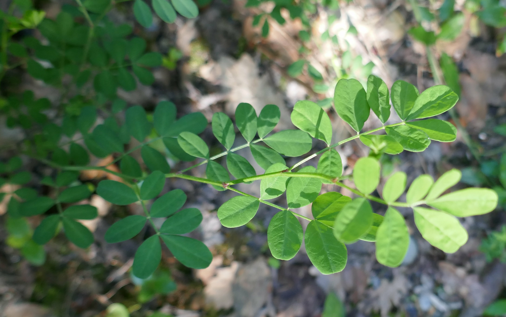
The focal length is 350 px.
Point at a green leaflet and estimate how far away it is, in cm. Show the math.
Location: (467, 202)
Endpoints: (427, 204), (498, 199)
Apparent span = √((498 - 427)² + (204 - 199)²) = 71 px
True span ≈ 2.3 cm
Distance = focal length × true span / apparent span = 350 × 2.3 / 71 = 11.3 cm
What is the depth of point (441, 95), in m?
0.139
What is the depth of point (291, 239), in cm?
14.4
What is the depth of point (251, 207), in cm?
15.3
